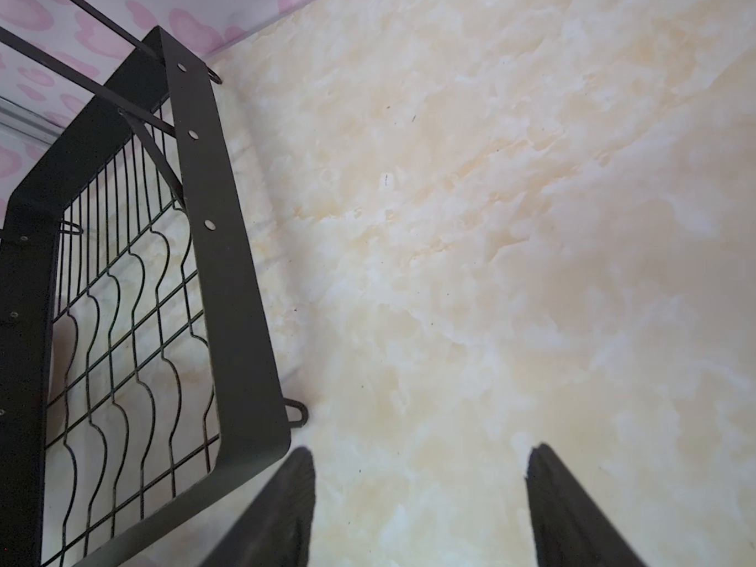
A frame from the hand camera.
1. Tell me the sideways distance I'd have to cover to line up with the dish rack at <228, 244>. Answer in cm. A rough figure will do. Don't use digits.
Fourteen centimetres left
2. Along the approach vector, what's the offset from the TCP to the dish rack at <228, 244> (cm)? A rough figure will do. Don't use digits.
Eighteen centimetres
